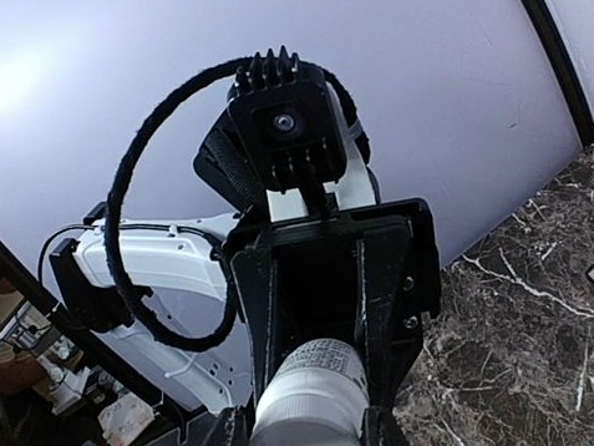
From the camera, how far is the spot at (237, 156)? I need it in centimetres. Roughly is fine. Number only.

26

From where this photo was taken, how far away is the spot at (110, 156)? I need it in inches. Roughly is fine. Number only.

24

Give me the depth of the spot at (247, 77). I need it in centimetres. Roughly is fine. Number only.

14

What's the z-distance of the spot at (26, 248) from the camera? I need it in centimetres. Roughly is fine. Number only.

65

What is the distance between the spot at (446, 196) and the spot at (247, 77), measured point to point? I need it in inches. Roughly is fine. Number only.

25

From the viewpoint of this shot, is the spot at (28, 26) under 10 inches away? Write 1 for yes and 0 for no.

0

